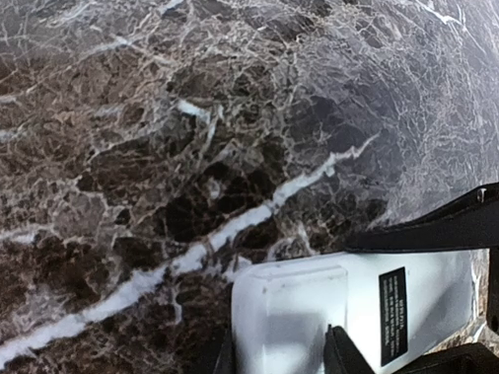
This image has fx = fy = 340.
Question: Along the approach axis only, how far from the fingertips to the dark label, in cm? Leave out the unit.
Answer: 2.2

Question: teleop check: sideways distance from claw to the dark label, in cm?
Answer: right: 4.2

